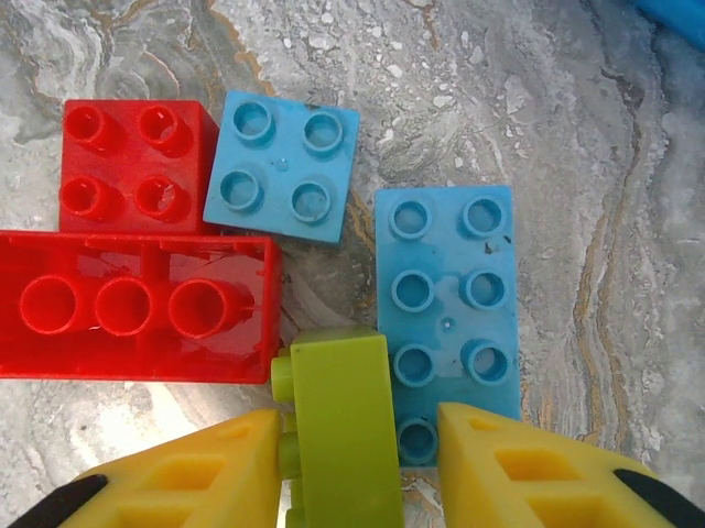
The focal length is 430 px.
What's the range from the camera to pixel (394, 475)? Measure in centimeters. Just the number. 8.0
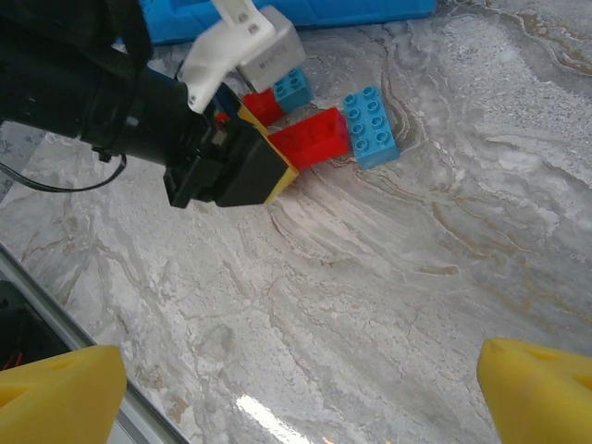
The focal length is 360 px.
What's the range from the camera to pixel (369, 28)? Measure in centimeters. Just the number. 35.1
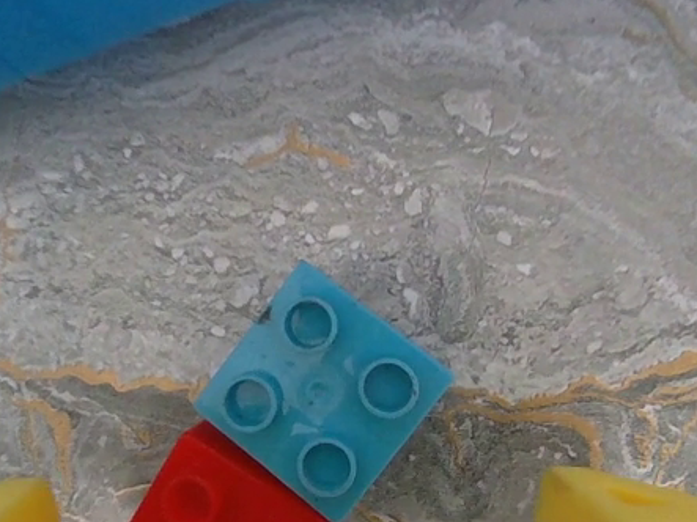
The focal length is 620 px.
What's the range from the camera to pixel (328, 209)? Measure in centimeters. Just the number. 12.3
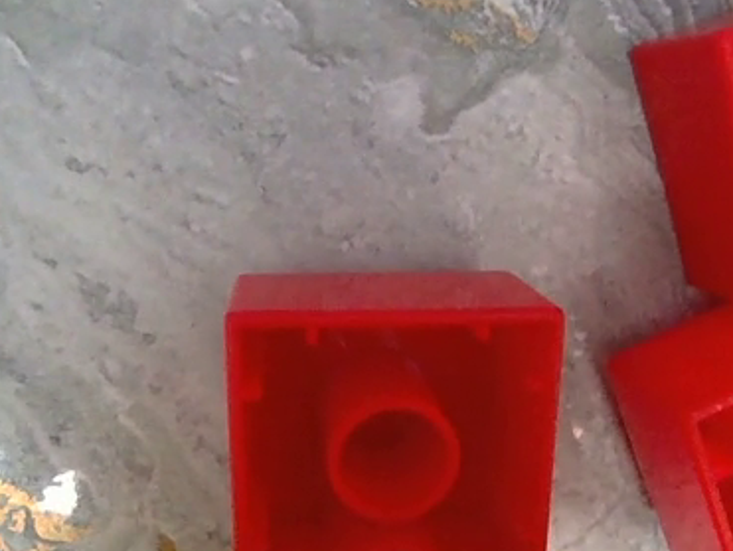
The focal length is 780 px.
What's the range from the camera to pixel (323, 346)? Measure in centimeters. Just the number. 7.9
